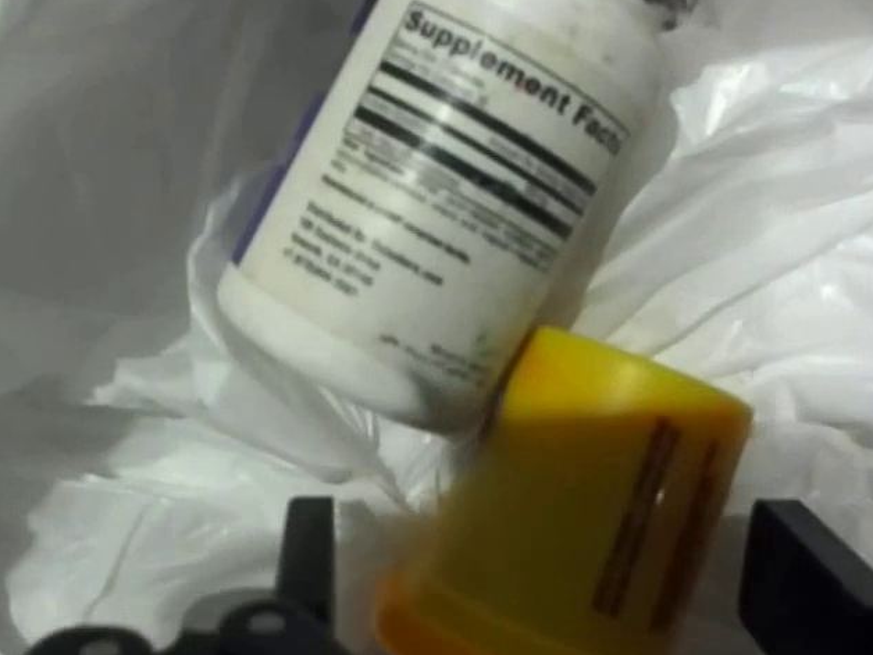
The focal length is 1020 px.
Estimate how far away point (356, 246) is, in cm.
13.9
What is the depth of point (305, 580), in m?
0.13
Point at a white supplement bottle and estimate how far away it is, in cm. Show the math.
Position in the image: (473, 124)
Edge pixels: (349, 56), (601, 190)
Size in pixels = √((601 − 349)² + (190 − 56)²) = 285 px
Real size ≈ 4.0 cm
Depth = focal length × real size / size in pixels = 1020 × 4.0 / 285 = 14.3 cm
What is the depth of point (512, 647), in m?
0.15
